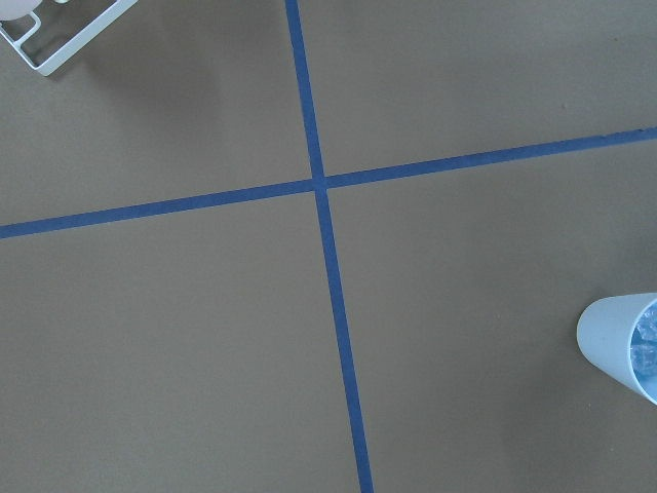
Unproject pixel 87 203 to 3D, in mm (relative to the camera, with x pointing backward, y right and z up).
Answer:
(-380, -192, 36)

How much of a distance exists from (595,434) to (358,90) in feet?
1.098

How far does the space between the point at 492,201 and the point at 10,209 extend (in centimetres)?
38.4

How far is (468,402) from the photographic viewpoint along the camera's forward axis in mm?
380

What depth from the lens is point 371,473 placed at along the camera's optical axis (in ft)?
1.238

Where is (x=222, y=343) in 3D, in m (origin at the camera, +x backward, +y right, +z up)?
(-0.378, -0.085, -0.075)

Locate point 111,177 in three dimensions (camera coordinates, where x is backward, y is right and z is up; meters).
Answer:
(-0.381, -0.174, 0.057)

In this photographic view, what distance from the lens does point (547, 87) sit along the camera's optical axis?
1.268 ft

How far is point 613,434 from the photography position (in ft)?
1.248

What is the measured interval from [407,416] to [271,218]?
19.1cm

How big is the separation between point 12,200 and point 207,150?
160mm

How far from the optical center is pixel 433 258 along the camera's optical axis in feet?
1.254

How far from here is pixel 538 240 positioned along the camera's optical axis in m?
0.383

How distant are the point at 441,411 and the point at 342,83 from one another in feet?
0.898

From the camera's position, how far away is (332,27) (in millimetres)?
386

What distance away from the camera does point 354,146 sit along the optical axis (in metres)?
0.383

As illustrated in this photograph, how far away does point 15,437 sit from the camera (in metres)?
0.375

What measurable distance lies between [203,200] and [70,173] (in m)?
0.109
